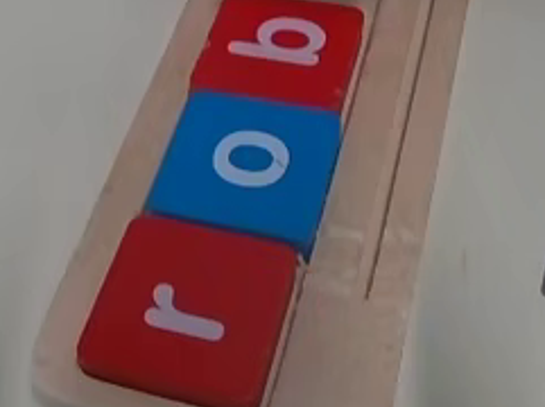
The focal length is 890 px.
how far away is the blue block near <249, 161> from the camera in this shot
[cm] 14.8 cm
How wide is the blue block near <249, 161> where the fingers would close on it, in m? 0.028 m
